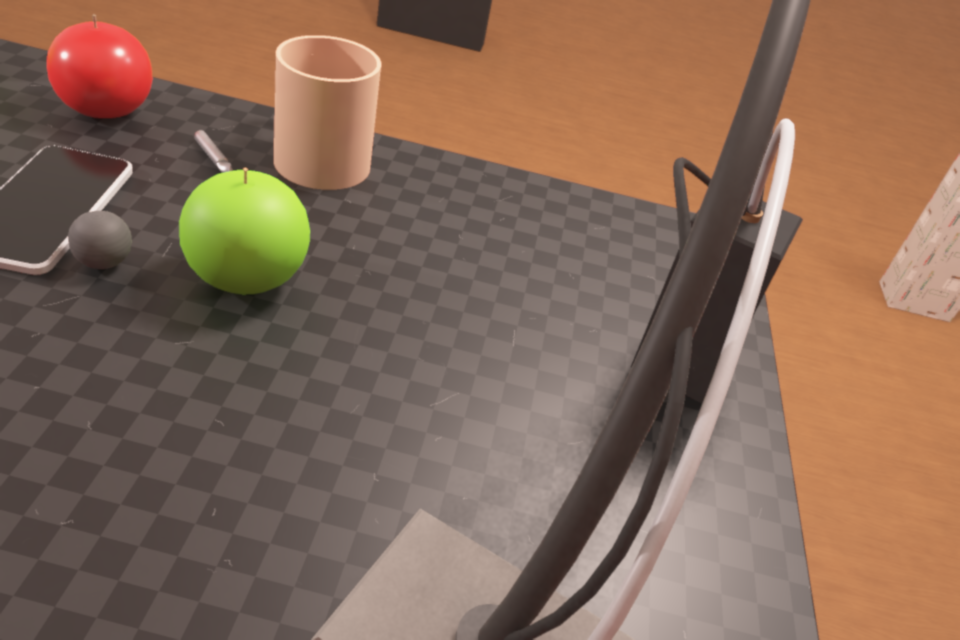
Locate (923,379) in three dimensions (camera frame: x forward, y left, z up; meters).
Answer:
(1.709, -0.912, -0.122)

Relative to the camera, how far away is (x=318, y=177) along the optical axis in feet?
2.182

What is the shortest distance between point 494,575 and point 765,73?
0.688 ft

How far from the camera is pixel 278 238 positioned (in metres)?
0.520

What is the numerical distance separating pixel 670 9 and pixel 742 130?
3.235 m

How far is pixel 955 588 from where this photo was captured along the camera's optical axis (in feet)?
4.302

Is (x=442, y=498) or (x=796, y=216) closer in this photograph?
(x=442, y=498)

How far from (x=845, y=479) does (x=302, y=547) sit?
126.9 cm

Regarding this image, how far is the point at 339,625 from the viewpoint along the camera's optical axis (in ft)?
0.994

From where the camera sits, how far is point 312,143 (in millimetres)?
646

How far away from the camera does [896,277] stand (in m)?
1.881

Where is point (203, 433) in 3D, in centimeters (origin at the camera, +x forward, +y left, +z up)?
(46.6, 15.5, -6.4)

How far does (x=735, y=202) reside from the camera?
248 millimetres

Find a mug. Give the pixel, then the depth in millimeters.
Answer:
[325, 111], 628 millimeters

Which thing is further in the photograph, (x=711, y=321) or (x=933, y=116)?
(x=933, y=116)

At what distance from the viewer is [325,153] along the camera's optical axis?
2.137 ft

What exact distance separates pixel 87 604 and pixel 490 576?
0.193 meters
